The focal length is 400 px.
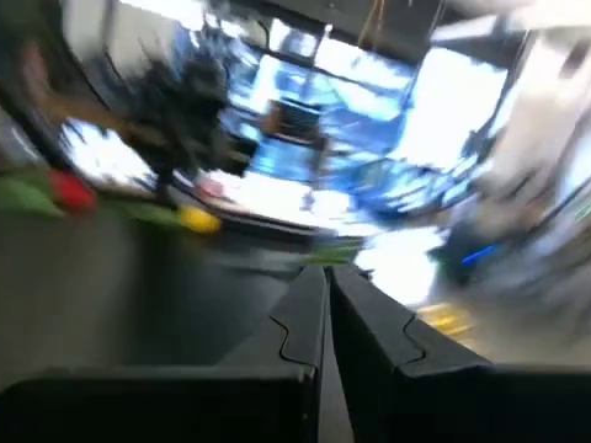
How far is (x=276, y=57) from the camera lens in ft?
11.517

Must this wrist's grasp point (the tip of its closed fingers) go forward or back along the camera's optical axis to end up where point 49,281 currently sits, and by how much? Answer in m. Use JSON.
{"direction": "forward", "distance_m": 0.323}

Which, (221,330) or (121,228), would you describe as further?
(121,228)

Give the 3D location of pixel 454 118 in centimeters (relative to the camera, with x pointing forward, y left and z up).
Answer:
(362.7, -144.9, 93.4)

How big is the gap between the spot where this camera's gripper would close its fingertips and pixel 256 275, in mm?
513

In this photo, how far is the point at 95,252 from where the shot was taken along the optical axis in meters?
0.523

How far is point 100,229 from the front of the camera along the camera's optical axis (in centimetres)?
59.5

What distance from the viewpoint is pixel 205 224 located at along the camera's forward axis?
732 mm

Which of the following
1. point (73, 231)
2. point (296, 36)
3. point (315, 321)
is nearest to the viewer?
point (315, 321)

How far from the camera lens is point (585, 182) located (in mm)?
3165

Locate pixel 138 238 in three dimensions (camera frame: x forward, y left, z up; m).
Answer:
(0.608, 0.236, -0.025)

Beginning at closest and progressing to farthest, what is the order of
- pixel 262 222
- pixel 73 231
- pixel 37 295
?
pixel 37 295 < pixel 73 231 < pixel 262 222

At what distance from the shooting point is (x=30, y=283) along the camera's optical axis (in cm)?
41.7

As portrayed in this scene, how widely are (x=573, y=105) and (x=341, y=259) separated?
3439 mm

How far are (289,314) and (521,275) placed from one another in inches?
149.88

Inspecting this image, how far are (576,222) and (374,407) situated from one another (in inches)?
151.48

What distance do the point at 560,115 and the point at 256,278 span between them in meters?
3.646

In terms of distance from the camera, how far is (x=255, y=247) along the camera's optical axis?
0.724 metres

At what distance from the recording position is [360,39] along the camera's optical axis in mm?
3568

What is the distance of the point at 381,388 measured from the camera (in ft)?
0.219

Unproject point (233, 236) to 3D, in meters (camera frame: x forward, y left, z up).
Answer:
(0.738, 0.113, -0.028)

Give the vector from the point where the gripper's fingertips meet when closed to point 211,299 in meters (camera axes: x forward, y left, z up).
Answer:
(0.393, 0.117, -0.078)

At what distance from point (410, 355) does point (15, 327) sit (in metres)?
0.396

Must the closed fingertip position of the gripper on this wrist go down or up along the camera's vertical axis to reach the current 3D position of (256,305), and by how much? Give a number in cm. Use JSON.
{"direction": "down", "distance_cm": 9.0}

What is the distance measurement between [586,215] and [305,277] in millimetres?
3834

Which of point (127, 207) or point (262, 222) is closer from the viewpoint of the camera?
point (127, 207)

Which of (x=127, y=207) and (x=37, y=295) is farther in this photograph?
(x=127, y=207)
